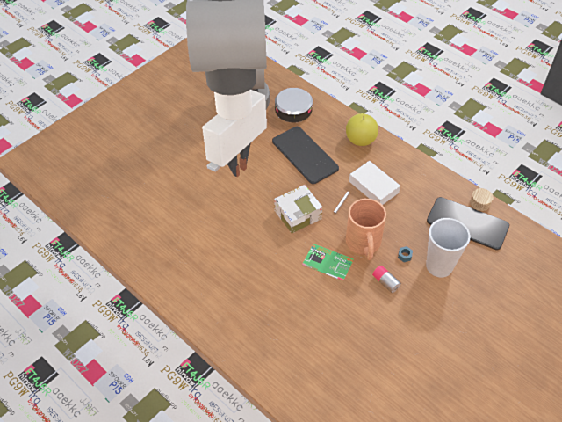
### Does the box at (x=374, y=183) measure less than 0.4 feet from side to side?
Yes

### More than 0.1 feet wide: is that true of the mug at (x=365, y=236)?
Yes

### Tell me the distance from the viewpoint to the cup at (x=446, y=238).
4.3 feet

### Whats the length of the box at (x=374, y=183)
0.3 feet

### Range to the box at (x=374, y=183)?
4.7 feet

